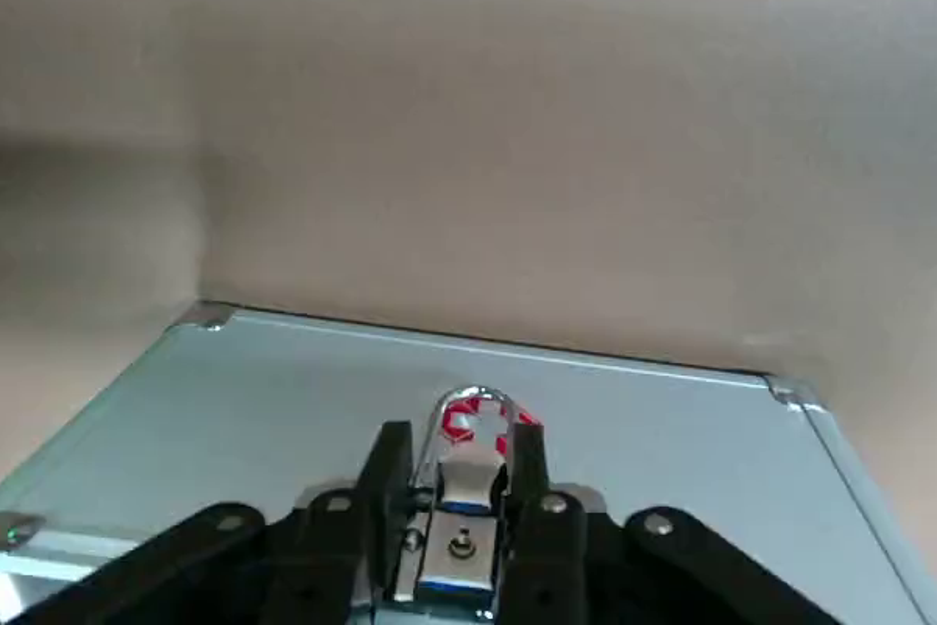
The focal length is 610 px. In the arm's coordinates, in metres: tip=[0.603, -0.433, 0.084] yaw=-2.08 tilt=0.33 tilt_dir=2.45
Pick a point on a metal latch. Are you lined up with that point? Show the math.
Metal latch: at (466, 522)
Going straight down, the gripper lands at: (465, 455)
Gap right in the image ≈ 0.002 m
Gap up in the image ≈ -0.002 m
Image right, in the arm's axes = (cos(yaw), sin(yaw)) = (cos(-2.08), sin(-2.08)) = (-0.487, -0.873)
Image up, in the arm's axes = (-sin(yaw), cos(yaw)) = (0.873, -0.487)
Move = gap right × image right + gap up × image up = 0.002 × (-0.487, -0.873) + (-0.002) × (0.873, -0.487) = (-0.003, -0.001) m
Target = tip + move = (0.603, -0.433) + (-0.003, -0.001) = (0.600, -0.434) m
Distance to move = √((-0.003)² + (-0.001)²) = 0.003 m
Lined up (within 0.02 m)? 0.003 < 0.02, so yes
